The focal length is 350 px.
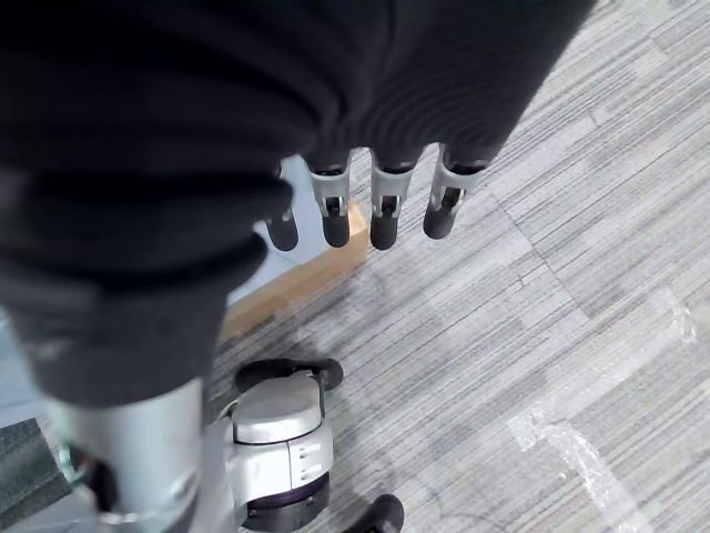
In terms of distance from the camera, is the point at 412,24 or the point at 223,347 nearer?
the point at 412,24

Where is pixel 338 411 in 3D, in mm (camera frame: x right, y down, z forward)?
(1, 219, 600)

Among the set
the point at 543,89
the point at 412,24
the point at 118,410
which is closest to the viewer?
the point at 412,24

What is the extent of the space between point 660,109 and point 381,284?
2.201 ft

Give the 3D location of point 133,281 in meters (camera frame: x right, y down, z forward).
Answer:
(-0.040, -0.001, 0.068)

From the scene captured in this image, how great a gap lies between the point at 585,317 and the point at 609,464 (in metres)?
0.248

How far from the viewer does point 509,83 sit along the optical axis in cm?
8.1

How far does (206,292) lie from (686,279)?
874 mm

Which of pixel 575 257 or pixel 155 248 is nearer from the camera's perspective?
pixel 155 248

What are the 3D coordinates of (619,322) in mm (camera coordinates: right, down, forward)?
(504, 69, 626)

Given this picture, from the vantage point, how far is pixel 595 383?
608 millimetres

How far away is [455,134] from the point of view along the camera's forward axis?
0.302ft

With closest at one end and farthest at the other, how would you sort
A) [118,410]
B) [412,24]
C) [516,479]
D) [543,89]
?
[412,24]
[118,410]
[516,479]
[543,89]

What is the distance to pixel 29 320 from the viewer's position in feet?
0.220

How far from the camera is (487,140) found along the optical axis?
3.78 inches

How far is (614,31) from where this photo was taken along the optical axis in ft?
2.373

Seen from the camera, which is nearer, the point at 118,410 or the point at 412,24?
the point at 412,24

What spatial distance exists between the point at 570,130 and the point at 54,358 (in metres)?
0.862

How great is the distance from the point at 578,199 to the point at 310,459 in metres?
0.677

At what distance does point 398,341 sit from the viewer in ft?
2.045

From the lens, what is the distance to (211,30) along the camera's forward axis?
4.5cm

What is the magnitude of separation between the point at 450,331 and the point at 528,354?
0.454 feet

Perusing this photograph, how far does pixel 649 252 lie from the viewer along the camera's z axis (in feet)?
2.119
